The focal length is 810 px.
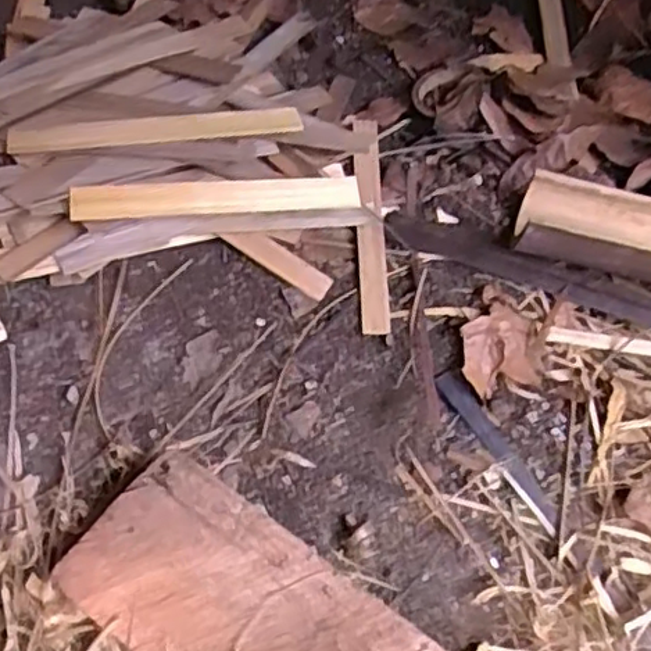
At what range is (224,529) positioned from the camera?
1.732 feet

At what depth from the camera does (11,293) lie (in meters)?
0.65

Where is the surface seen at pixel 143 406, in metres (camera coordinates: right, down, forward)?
(-0.141, 0.062, 0.619)

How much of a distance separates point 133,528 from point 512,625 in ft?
0.86

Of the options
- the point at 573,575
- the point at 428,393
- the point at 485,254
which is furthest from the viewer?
the point at 485,254

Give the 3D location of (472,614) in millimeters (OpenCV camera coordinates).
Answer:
(100, 197, 560)

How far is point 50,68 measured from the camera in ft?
2.18

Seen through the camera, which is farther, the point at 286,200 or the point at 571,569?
the point at 286,200

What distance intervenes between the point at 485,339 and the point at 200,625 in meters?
0.29

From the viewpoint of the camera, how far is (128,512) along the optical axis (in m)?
0.53

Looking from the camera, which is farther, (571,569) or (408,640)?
(571,569)

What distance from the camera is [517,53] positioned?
776mm

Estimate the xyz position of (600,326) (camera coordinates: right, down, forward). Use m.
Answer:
(0.219, 0.001, 0.654)

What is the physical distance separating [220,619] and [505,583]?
0.645ft

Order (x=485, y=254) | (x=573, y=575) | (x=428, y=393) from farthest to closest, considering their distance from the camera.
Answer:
1. (x=485, y=254)
2. (x=428, y=393)
3. (x=573, y=575)

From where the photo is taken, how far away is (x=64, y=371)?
631 mm

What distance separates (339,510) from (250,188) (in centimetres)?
26.0

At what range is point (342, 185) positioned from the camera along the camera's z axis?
25.81 inches

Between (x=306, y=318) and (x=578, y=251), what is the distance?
0.729 ft

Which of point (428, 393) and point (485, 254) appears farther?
point (485, 254)

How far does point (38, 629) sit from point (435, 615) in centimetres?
26.8

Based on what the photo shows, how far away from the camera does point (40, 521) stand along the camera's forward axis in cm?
57.5

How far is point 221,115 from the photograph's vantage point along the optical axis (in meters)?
0.65
